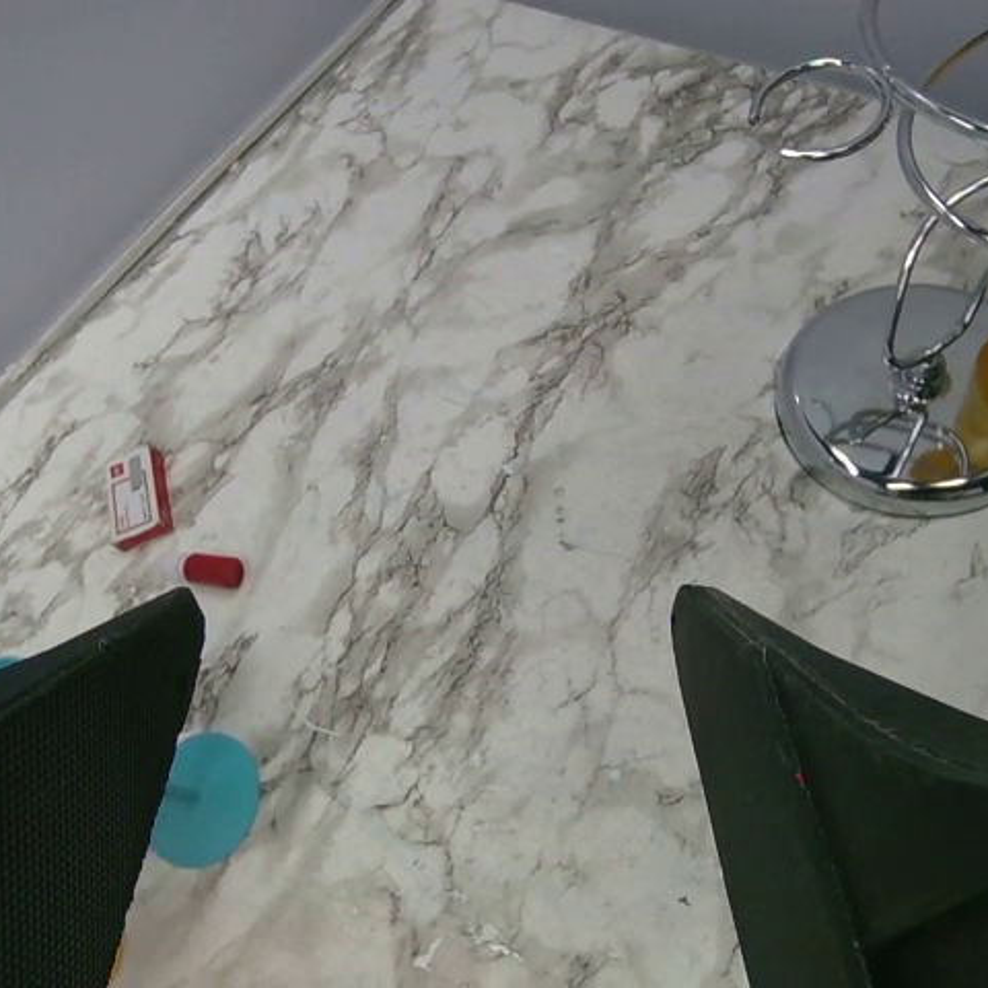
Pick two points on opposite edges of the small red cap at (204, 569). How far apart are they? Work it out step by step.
True size ≈ 4.0 cm
Opposite edges: (181, 566), (242, 574)
Apparent size = √((242 - 181)² + (574 - 566)²) = 62 px
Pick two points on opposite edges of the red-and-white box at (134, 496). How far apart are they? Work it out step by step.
True size ≈ 4.2 cm
Opposite edges: (110, 499), (168, 494)
Apparent size = √((168 - 110)² + (499 - 494)²) = 58 px
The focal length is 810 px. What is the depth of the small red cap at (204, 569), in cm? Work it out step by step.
Distance = focal length · true size / apparent size = 810 · 4.0 / 62 = 52.3 cm
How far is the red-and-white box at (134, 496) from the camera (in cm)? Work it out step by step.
Distance = focal length · true size / apparent size = 810 · 4.2 / 58 = 58.7 cm
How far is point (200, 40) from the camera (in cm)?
66.5
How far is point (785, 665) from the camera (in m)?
0.101
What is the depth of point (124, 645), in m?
0.114
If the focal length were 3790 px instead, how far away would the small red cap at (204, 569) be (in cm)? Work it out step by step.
Distance = focal length · true size / apparent size = 3790 · 4.0 / 62 = 244.5 cm
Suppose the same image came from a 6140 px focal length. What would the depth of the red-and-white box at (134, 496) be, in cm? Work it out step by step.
Distance = focal length · true size / apparent size = 6140 · 4.2 / 58 = 444.6 cm
